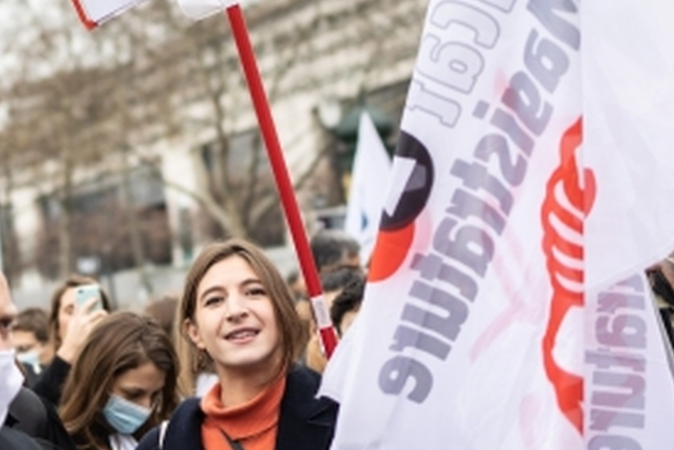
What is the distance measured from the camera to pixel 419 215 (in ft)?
10.2

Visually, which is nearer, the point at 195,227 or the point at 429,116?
the point at 429,116

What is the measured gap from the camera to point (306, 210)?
54260 mm

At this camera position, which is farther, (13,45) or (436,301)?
(13,45)

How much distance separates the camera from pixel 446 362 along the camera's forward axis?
308 cm

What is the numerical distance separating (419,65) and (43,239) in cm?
7222

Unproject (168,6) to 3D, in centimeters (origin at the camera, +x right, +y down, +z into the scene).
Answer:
(-484, -630, 4316)

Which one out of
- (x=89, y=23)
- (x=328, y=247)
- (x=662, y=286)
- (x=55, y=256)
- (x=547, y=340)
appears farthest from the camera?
(x=55, y=256)

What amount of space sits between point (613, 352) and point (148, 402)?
84.0 inches

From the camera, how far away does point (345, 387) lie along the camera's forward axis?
3.13m

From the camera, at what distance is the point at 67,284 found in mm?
6823

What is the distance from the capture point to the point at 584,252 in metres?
3.07

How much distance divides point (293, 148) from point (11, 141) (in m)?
22.1

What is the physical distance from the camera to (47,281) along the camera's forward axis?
69832 millimetres

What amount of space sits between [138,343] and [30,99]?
4038cm

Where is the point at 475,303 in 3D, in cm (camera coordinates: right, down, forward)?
(28, 16, 308)

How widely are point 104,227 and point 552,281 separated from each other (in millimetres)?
69931

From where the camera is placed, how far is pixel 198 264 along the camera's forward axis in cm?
443

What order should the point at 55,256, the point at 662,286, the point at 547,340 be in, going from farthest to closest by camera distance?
1. the point at 55,256
2. the point at 662,286
3. the point at 547,340

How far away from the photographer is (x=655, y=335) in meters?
3.24

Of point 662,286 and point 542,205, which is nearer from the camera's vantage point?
point 542,205

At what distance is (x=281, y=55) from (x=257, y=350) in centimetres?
4333

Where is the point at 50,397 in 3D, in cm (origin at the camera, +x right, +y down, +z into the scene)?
(-104, 63, 551)
